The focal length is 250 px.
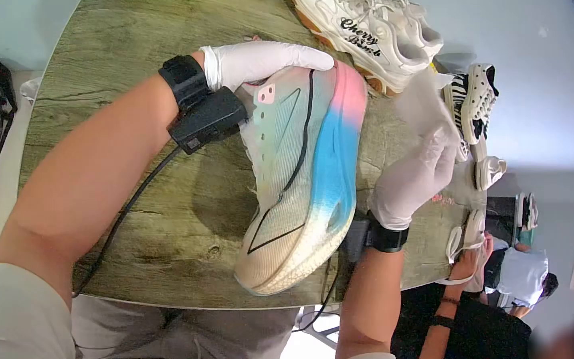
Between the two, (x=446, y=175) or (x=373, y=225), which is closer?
(x=446, y=175)

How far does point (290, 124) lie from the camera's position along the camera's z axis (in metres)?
0.223

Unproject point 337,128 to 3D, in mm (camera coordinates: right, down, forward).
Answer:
(55, -53, 255)

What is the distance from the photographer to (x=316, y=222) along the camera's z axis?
201 mm

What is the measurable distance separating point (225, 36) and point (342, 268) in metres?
0.363

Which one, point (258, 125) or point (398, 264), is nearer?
point (258, 125)

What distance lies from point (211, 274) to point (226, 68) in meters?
0.230

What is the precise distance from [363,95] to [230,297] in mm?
295

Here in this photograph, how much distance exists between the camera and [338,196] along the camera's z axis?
22.0 centimetres

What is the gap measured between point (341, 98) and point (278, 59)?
0.273 feet

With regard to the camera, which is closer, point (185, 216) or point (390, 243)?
point (185, 216)

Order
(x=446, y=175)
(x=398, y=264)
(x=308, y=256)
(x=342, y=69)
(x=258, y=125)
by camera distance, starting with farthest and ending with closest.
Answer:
(x=398, y=264) → (x=342, y=69) → (x=446, y=175) → (x=258, y=125) → (x=308, y=256)

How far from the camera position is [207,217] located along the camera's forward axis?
268 mm

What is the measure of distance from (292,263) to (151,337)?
12.70 inches

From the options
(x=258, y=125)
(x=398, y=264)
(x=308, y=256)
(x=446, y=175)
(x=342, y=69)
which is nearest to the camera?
(x=308, y=256)

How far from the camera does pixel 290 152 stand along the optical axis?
217mm

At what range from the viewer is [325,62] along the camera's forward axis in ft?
0.779

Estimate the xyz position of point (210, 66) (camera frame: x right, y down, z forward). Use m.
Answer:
(-0.070, -0.109, 0.211)

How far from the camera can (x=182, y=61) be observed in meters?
0.203

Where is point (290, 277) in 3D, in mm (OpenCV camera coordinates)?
(4, 79, 192)

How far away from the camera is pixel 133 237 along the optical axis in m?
0.228

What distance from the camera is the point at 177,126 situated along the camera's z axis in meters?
0.211

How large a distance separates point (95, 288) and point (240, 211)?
0.666ft
